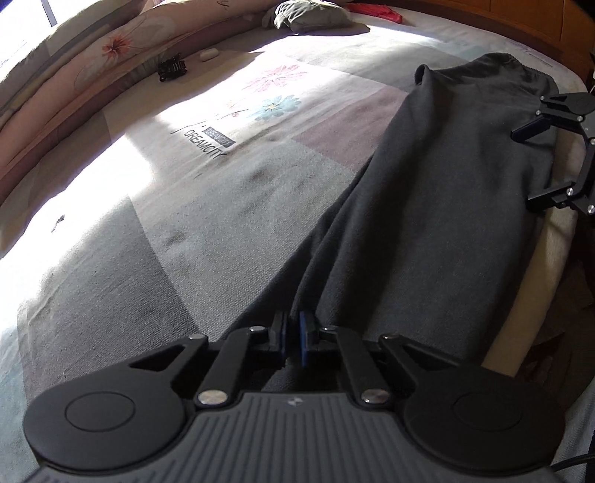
**Question:** How far is the spot at (x=325, y=260) from me, looking through this camera, in cm? Round it.
**Answer:** about 17 cm

**Question:** What distance is the spot at (x=344, y=362) from the camera at, in cm? Round it.
**Answer:** about 8 cm

**Question:** What distance separates the spot at (x=148, y=56) from the spot at (x=420, y=208), in cm? Round it.
**Answer:** about 79 cm

